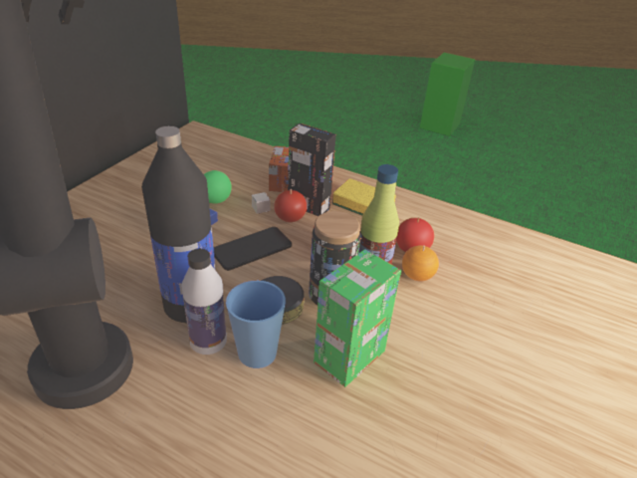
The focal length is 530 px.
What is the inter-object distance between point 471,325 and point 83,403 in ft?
1.941

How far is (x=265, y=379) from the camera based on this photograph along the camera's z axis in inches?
29.97

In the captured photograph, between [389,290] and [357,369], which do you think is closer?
[389,290]

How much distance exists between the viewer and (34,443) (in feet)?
2.189

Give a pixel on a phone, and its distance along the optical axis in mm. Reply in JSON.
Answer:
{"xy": [251, 248], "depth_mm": 979}

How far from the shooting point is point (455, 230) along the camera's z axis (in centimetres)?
107.1

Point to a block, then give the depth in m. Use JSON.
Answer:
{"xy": [261, 203], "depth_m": 1.067}

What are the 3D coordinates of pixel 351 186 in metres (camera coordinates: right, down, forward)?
(0.071, -0.111, 1.124)

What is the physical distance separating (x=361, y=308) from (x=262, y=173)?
610 mm

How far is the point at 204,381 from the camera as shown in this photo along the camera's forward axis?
2.471 ft

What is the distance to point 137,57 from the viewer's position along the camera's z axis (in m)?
1.185

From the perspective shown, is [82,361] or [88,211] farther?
[88,211]

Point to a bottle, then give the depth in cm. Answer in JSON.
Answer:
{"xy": [381, 216], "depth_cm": 81.9}

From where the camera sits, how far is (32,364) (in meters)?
0.718

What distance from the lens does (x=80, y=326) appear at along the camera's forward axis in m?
0.663

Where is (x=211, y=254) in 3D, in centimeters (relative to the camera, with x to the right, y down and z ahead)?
(-16.1, 2.3, 79.7)

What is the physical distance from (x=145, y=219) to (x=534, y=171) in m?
2.275

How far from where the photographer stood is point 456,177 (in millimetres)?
2665

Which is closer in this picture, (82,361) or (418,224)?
(82,361)

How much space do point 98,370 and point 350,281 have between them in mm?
363
